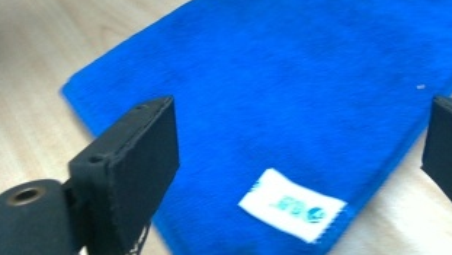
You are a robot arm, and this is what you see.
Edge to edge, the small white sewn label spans 1.9 cm.
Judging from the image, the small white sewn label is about 3.5 cm long.
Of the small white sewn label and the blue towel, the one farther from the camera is the blue towel.
